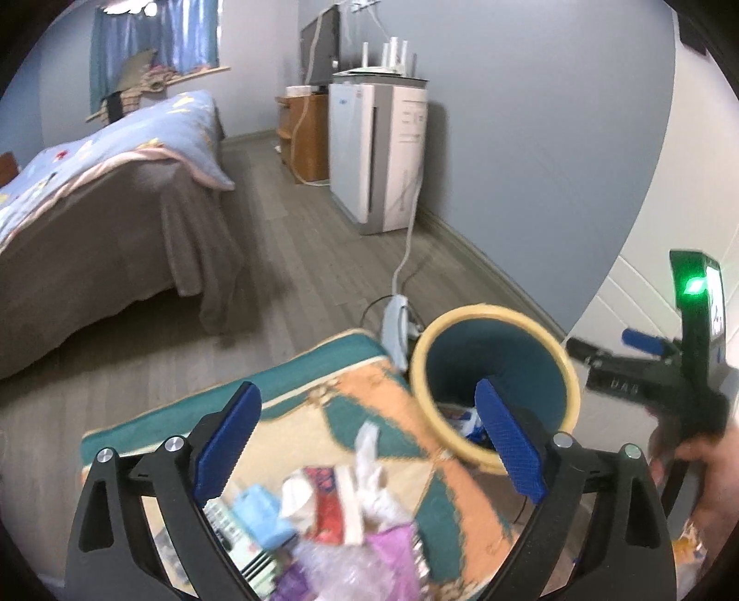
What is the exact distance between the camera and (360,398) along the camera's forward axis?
34.2cm

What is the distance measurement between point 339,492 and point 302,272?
2.387ft

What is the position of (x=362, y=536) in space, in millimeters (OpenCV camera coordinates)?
(-7, 215, 200)

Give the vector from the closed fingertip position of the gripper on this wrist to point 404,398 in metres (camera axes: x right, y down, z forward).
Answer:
(0.044, 0.083, 0.216)

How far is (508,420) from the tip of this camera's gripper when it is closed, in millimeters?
68

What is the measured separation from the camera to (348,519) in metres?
0.215

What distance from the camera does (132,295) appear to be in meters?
0.537

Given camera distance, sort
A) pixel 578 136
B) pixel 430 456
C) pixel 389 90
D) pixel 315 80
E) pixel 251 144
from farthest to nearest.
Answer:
pixel 251 144 → pixel 315 80 → pixel 389 90 → pixel 578 136 → pixel 430 456

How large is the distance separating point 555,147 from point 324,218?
0.906m

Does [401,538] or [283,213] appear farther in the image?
[283,213]

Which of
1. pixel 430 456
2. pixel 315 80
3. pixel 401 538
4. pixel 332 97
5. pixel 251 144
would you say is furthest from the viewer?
pixel 251 144

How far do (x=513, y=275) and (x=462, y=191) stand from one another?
331mm

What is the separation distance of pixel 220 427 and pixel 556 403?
0.441 m

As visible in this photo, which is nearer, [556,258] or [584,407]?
[584,407]

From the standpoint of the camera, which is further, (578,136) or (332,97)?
(332,97)

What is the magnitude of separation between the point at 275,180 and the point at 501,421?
1702mm

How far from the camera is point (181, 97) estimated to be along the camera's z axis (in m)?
1.073

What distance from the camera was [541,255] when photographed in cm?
66.5

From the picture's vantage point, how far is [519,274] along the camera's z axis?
757 millimetres

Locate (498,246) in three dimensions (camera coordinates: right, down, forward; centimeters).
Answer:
(39.6, -18.2, 80.8)

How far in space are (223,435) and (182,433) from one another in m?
0.309

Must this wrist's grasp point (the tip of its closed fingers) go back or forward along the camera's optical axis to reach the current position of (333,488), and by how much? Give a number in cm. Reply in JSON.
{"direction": "forward", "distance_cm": 11.6}

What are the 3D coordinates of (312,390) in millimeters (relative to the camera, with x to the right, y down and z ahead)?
(-73, 108, 342)

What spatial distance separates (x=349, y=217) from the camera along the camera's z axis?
1.113 m

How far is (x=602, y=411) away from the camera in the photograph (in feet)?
1.318

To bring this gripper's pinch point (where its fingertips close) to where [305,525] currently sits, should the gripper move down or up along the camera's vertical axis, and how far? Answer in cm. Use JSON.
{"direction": "down", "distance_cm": 16.4}

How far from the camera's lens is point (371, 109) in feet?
2.365
